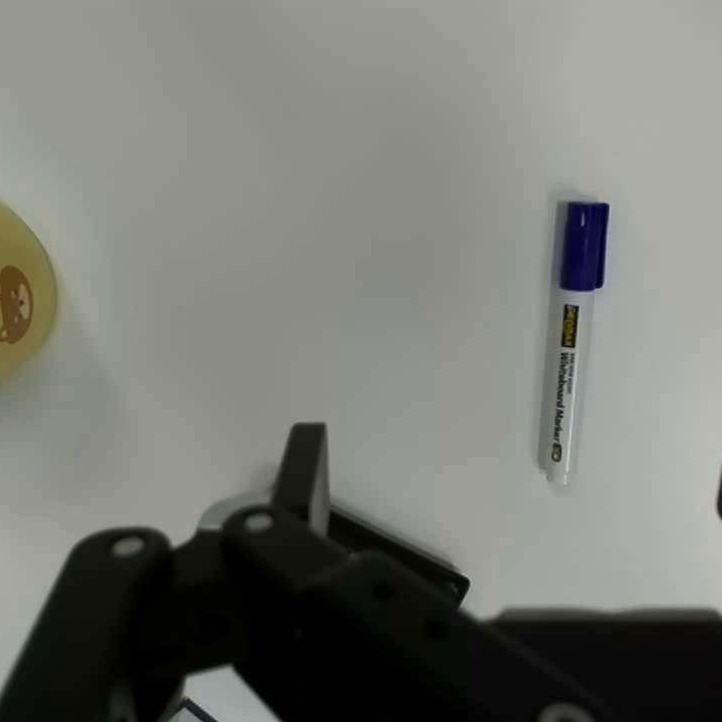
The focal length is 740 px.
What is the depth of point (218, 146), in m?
0.31
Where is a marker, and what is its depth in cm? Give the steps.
Location: (585, 214)
Opposite edges: (549, 481), (590, 203)
Apparent size = √((590 − 549)² + (481 − 203)²) = 281 px
Actual size ≈ 13.0 cm
Distance from the camera = focal length × actual size ÷ apparent size = 740 × 13.0 ÷ 281 = 34.2 cm
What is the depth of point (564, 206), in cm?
32.4
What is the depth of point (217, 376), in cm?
34.5
